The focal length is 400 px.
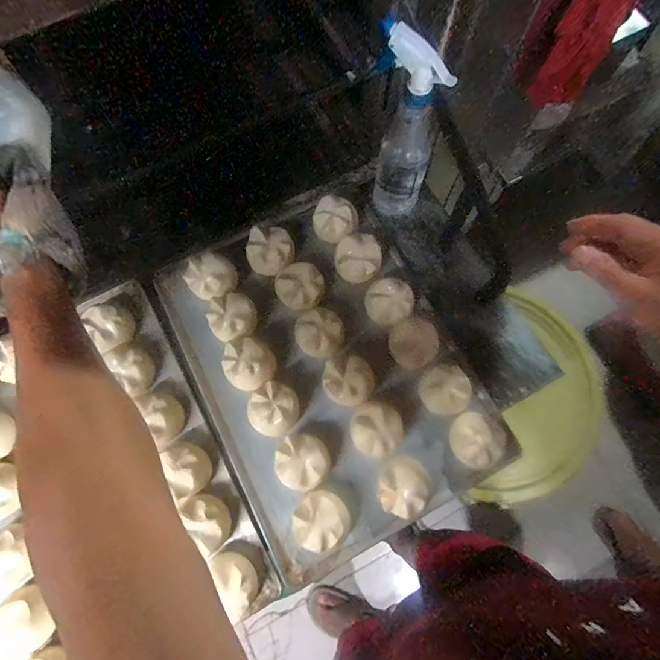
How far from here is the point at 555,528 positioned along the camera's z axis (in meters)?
1.176

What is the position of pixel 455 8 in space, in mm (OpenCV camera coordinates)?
(135, -346, 430)

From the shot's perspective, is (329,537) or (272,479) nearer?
(329,537)

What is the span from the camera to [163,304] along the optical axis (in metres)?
0.558

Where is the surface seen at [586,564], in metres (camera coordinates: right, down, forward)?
(0.733, 0.669, 1.142)

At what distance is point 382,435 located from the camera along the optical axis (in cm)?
48.3

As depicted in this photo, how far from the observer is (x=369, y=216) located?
0.597 metres

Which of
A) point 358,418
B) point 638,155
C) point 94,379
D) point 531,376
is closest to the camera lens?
point 94,379

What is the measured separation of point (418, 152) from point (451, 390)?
0.309 m

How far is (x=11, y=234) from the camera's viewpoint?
0.305 meters

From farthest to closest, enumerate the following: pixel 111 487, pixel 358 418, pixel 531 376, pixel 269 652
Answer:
pixel 269 652 → pixel 531 376 → pixel 358 418 → pixel 111 487

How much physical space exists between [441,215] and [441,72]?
22.9cm

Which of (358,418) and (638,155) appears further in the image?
(358,418)

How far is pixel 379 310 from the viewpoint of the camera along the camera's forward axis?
526 mm

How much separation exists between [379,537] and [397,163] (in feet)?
1.573

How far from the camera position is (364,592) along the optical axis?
3.854ft

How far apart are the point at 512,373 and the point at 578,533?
2.949 ft

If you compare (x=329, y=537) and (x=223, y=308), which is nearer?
(x=329, y=537)

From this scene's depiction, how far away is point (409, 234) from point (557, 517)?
1033mm

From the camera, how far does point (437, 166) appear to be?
590 millimetres

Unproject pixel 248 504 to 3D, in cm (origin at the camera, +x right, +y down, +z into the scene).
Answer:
(-9.9, 21.3, 48.9)

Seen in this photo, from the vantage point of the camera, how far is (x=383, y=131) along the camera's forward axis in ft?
1.730

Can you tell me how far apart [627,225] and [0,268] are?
0.510 meters
